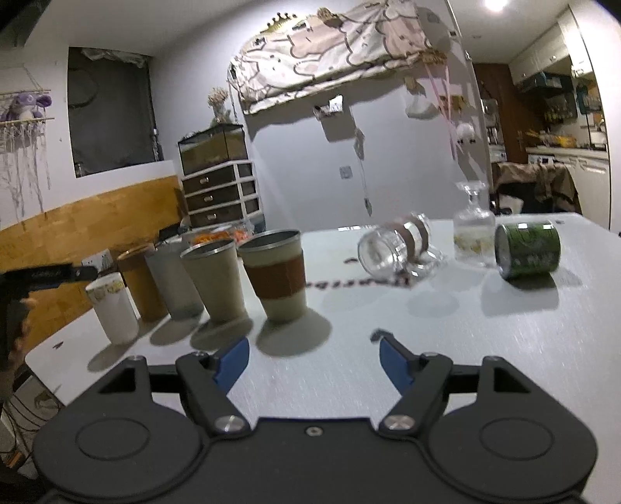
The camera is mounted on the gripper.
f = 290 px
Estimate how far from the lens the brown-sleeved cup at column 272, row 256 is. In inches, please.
12.8 in or so.
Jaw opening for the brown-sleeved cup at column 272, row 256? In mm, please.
Best guess: 68 mm.
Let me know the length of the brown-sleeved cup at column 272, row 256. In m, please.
Best guess, 0.122 m.
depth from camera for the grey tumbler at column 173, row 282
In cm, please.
The grey tumbler at column 173, row 282 sits about 39.6 cm away.
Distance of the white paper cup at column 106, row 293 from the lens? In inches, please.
13.1 in or so.
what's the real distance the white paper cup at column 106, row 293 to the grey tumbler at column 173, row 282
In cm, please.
10.7 cm or so.
